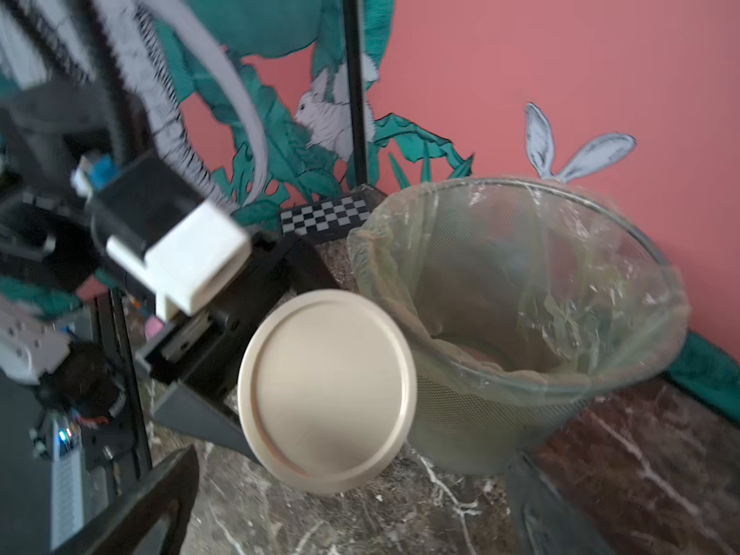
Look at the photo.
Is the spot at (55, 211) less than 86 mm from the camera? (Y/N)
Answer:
N.
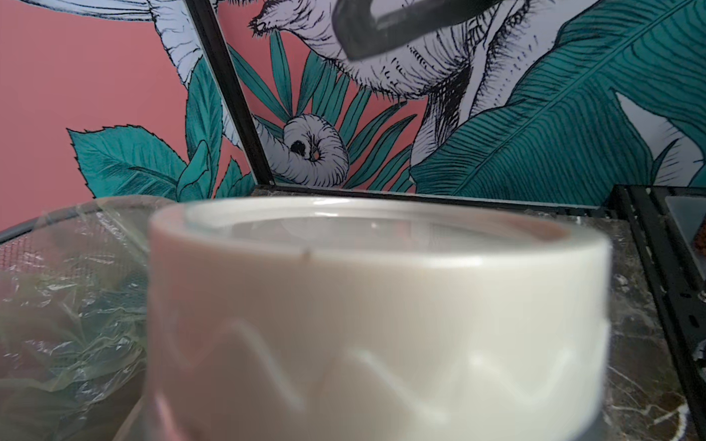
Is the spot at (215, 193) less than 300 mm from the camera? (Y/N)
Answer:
N.
